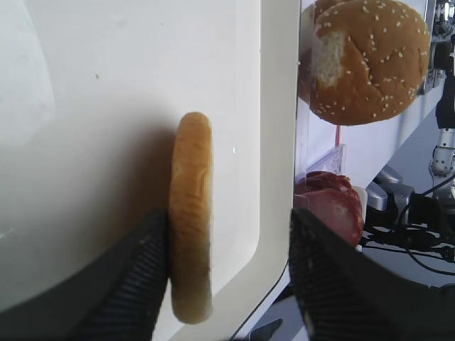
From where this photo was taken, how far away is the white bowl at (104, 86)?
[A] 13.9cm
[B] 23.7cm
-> A
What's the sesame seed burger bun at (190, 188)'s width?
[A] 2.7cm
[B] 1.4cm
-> B
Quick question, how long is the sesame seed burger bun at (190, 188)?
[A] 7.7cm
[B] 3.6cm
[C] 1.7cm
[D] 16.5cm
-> A
